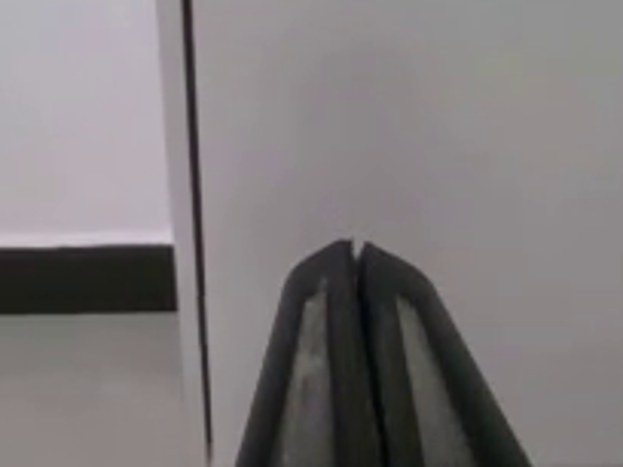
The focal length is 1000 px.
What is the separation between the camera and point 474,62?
0.327m

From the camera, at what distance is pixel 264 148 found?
34.1cm

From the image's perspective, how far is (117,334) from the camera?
0.673m

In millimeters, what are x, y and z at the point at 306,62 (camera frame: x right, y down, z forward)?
(-2, -54, 320)

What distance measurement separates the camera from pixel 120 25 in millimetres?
557

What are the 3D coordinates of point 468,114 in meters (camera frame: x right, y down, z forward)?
(0.052, -0.039, 0.340)

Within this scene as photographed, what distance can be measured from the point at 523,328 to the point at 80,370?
1.124 ft

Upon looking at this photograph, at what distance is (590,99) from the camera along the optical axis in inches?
13.40

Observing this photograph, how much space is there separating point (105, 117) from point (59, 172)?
0.051 metres

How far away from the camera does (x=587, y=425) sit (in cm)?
46.7

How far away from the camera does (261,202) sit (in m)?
0.356

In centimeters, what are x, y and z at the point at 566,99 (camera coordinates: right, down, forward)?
(8.5, -4.4, 33.9)

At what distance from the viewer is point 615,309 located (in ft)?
1.356

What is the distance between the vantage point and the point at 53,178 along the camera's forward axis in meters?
0.619

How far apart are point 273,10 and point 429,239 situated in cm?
11.3

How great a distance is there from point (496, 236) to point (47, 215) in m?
0.353
